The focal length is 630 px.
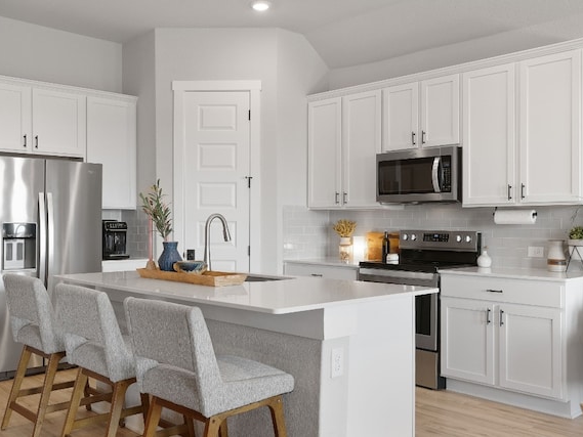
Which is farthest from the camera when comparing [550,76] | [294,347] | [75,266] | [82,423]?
[75,266]

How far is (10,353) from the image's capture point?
4822 millimetres

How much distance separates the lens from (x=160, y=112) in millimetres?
5708

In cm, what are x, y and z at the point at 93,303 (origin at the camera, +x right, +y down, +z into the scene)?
(-89, 38, 284)

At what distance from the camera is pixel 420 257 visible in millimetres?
5269

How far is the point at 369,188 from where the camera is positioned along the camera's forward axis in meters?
5.41

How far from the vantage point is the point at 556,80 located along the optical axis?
13.8ft

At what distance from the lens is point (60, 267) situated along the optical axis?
200 inches

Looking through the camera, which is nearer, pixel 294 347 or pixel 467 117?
pixel 294 347

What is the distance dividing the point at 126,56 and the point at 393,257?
3.21 metres

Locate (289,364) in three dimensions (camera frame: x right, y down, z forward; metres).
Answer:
(-0.01, 0.64, 2.77)

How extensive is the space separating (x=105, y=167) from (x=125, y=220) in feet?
2.02

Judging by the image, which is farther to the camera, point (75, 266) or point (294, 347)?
point (75, 266)

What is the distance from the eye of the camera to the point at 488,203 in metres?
4.57

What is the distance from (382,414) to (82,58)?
4.55m

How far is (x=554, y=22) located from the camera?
4526 mm

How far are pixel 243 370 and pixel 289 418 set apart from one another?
13.9 inches

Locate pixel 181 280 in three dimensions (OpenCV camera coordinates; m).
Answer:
(-0.57, 0.32, 3.29)

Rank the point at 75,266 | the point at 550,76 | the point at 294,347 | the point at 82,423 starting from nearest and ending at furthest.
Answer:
the point at 294,347
the point at 82,423
the point at 550,76
the point at 75,266

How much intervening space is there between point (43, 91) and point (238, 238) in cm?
207

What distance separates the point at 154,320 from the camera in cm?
239

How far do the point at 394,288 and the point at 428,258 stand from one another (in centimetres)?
227

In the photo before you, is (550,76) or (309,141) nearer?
(550,76)
